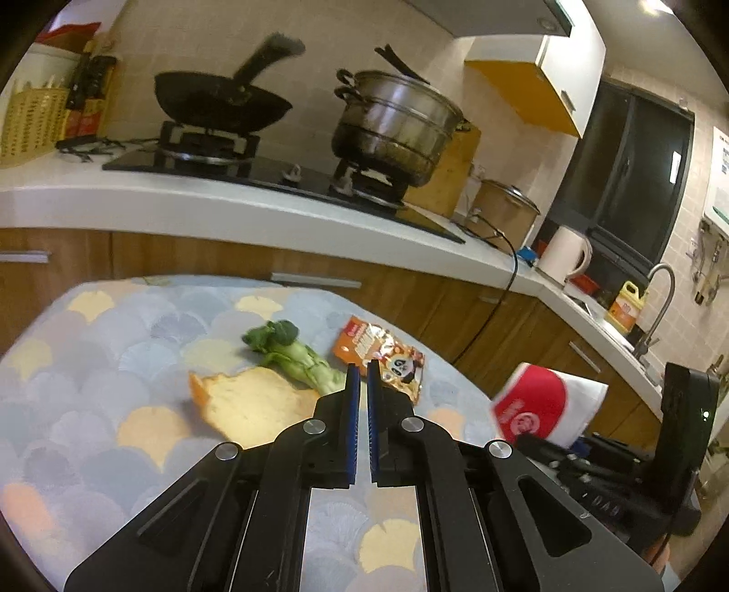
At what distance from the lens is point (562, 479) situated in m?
0.116

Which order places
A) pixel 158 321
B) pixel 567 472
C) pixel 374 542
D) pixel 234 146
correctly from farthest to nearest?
1. pixel 234 146
2. pixel 158 321
3. pixel 374 542
4. pixel 567 472

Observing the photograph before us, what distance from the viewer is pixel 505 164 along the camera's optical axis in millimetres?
1176

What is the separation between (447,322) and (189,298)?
54.8 cm

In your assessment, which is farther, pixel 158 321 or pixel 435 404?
pixel 435 404

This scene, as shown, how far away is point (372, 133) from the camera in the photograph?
0.536m

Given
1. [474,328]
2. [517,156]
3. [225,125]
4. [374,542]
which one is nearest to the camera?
[374,542]

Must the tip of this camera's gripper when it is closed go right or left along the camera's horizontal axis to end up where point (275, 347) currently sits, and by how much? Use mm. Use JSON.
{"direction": "left", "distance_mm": 77}

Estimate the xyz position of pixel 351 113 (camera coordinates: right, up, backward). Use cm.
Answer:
(-3.1, 43.2, -54.0)

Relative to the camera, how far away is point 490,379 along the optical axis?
927 mm

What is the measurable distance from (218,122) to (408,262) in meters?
0.422

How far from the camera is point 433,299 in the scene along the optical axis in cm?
56.7

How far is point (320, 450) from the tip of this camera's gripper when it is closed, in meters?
0.060

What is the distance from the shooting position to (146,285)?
23.9 cm

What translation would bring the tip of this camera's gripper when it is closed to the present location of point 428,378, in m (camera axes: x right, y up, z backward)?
(0.077, -0.058, -0.191)

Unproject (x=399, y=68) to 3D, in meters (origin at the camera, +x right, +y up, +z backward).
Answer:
(0.086, 0.578, -0.515)

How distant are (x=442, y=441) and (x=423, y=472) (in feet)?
0.037

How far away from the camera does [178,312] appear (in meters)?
0.234

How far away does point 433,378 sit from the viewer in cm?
32.5

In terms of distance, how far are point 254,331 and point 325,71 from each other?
0.852 m

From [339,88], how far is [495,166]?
38.80 inches

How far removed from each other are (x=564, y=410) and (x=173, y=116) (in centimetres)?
68.2

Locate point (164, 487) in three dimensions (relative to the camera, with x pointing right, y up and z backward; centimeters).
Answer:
(-12.7, -11.8, -11.3)

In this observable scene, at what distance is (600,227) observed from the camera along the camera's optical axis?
1021 mm

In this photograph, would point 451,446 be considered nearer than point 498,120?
Yes

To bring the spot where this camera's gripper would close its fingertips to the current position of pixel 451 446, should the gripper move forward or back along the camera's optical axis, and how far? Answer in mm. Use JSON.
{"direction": "back", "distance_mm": 62}

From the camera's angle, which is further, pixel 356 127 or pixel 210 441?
pixel 356 127
